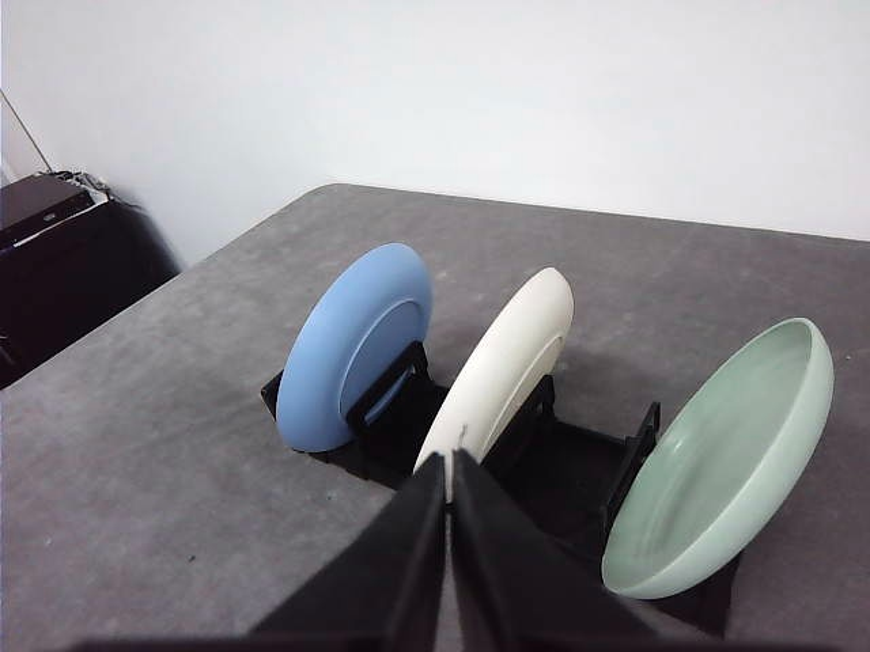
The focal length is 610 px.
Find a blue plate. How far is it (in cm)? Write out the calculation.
Pixel: (375, 309)
Edge pixels: (284, 439), (417, 256)
Size in pixels = √((417 - 284)² + (439 - 256)²) = 226 px
True size ≈ 18.5 cm
Distance from the camera = focal length × true size / size in pixels = 610 × 18.5 / 226 = 49.9 cm
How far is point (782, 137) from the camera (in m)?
0.65
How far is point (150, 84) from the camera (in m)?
1.27
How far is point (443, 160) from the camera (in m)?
0.94
